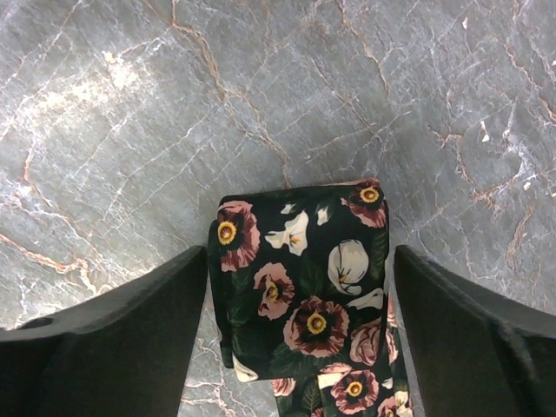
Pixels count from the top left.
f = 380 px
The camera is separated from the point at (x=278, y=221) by 11.7 cm.
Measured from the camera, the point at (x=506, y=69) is 15.0 cm away.
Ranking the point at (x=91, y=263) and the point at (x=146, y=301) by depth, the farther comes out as the point at (x=91, y=263).
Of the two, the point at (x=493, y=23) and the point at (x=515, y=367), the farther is the point at (x=493, y=23).
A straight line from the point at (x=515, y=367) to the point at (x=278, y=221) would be 7.3 cm long.
